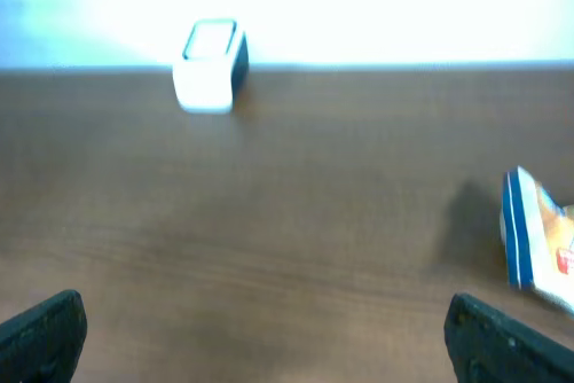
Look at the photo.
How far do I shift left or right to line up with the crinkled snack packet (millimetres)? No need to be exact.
189 mm right

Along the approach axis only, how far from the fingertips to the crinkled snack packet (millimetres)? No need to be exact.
Approximately 120 mm

